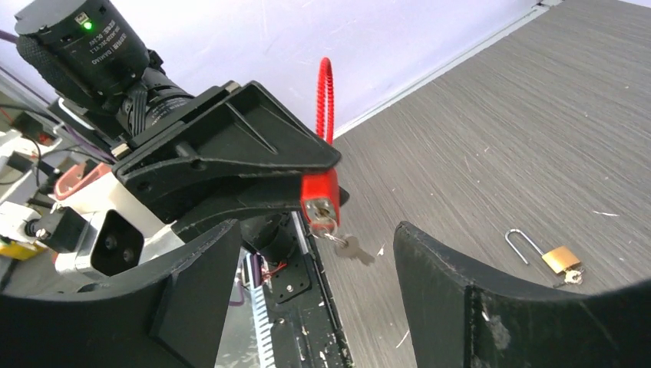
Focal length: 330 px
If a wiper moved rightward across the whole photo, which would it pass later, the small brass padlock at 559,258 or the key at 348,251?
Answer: the small brass padlock
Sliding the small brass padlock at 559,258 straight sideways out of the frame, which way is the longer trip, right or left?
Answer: left
